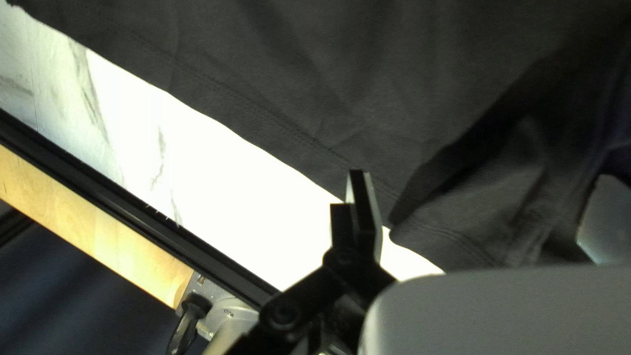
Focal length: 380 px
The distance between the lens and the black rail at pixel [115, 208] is 11.6 inches.
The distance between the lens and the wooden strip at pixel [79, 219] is 14.6 inches.
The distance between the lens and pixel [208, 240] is 11.6 inches.
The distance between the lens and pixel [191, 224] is 11.4 inches.
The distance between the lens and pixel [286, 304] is 3.6 inches.
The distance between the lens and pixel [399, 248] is 8.8 inches.
